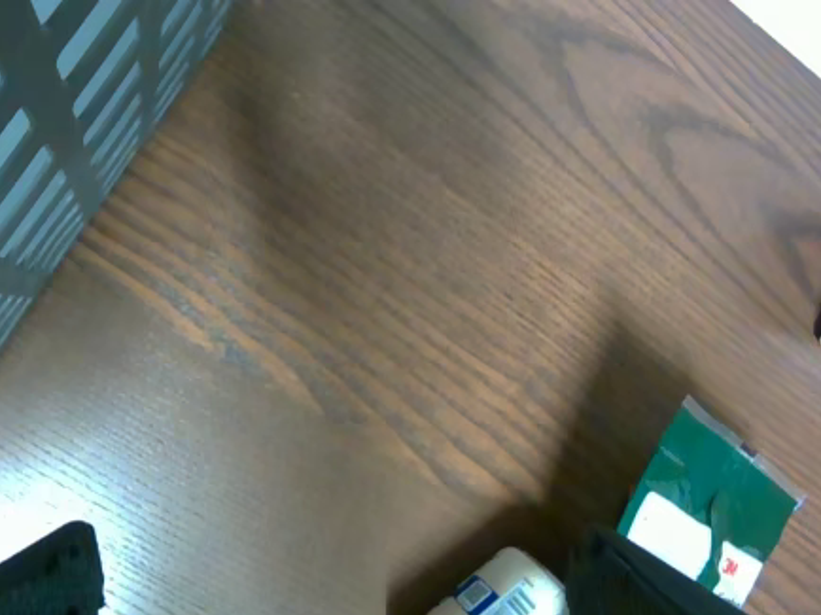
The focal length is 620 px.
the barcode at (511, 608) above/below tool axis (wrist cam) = Down 160 mm
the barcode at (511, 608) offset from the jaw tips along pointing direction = 126 mm
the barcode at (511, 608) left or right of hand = Right
